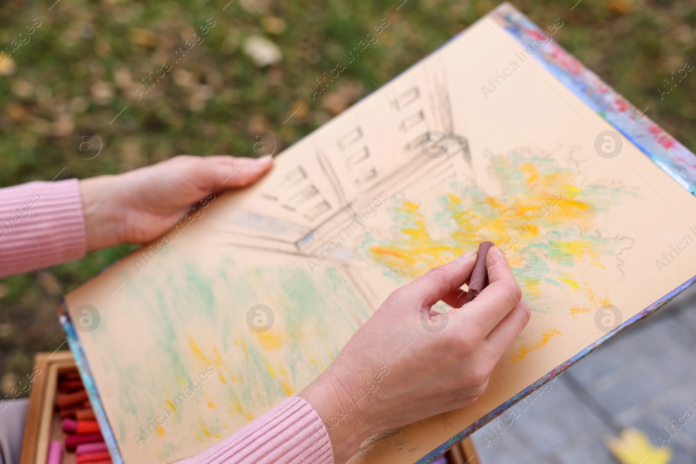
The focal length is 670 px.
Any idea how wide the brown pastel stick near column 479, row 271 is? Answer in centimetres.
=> I'd say 1.1 cm.
